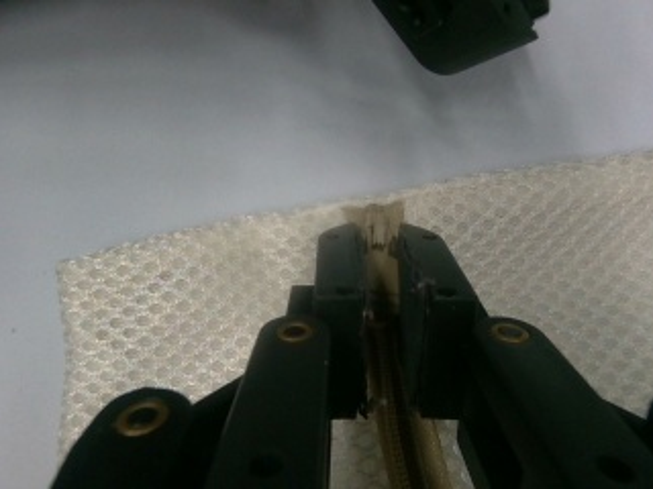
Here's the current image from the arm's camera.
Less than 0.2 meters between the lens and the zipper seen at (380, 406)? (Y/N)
Y
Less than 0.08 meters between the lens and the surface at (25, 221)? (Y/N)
N
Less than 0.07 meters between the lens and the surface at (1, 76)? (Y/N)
N
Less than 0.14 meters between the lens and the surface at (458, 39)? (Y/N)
Y
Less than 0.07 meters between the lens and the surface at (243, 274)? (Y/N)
N
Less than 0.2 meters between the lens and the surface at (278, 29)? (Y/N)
Y
